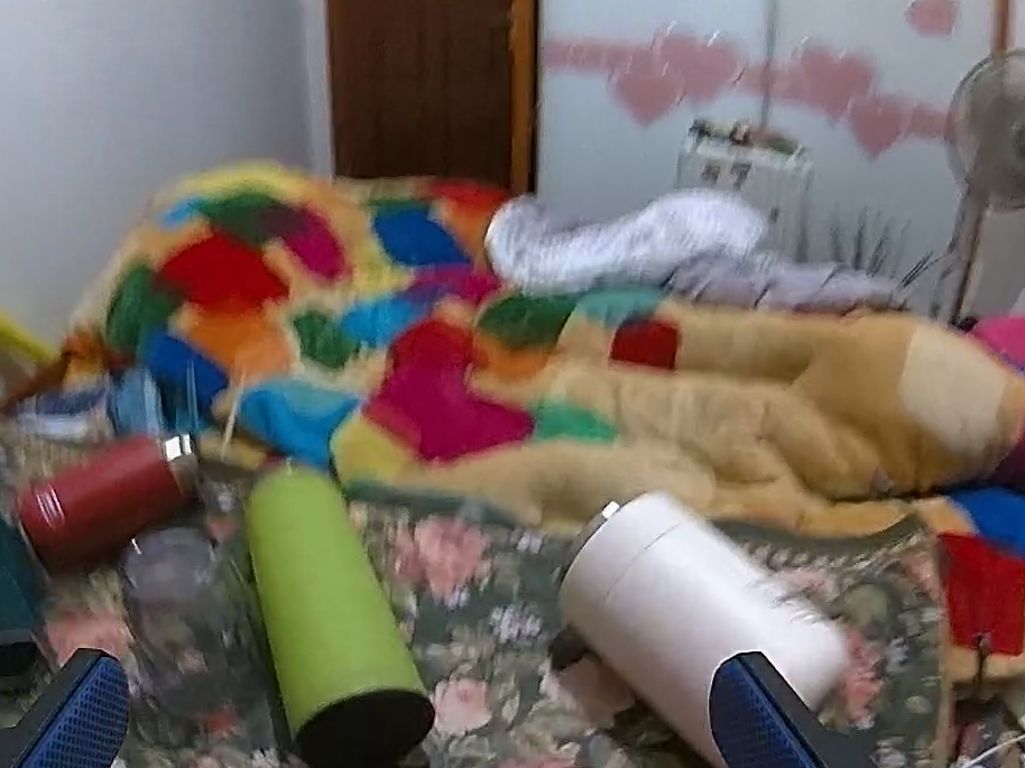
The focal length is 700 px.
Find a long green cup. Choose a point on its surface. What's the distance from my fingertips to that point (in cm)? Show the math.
Where the fingertips would meet: at (417, 657), depth ≈ 12.9 cm
Long green cup: at (350, 683), depth ≈ 28.3 cm
Ahead = object depth - fingertip depth = 28.3 - 12.9 = 15.4 cm
Right of the fingertips ≈ -2.7 cm
Down from the fingertips ≈ 5.5 cm
Total distance = √(ahead² + right² + down²) = √(15.4² + (-2.7)² + 5.5²) = 16.6 cm
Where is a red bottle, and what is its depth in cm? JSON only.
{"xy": [88, 510], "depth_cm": 41.5}
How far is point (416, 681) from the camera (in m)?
0.295
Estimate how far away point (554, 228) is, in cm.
107.7
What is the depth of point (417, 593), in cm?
40.4
